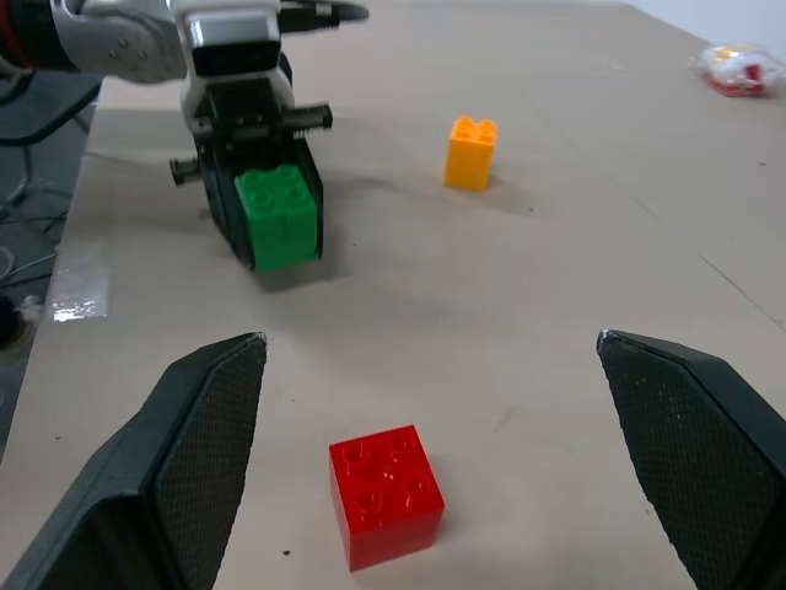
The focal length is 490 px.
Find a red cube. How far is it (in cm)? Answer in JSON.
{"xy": [385, 494], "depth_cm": 14.7}
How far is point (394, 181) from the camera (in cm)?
34.1
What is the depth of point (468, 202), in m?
0.33
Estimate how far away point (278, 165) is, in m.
0.25
